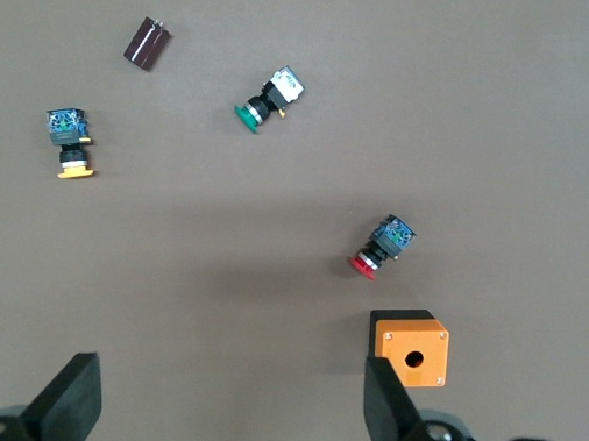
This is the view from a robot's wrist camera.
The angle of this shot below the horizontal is 77 deg.
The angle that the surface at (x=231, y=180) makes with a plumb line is 90 deg.
